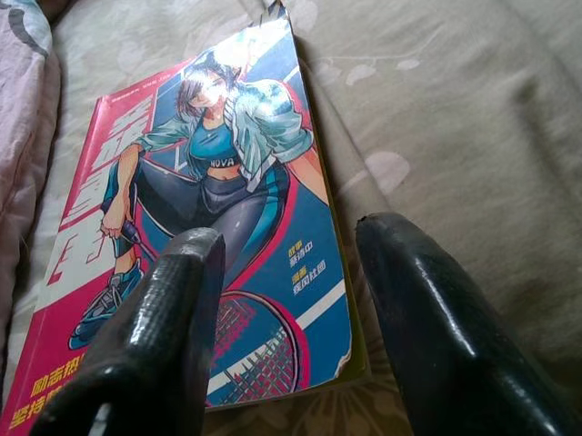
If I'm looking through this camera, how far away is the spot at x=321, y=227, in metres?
about 0.132 metres
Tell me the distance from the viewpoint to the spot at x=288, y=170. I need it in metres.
about 0.150 metres
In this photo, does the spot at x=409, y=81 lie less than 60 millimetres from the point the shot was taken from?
no
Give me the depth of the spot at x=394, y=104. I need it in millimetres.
about 155 millimetres
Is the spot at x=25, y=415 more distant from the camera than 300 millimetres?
no
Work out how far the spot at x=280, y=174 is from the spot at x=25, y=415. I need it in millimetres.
about 137 millimetres
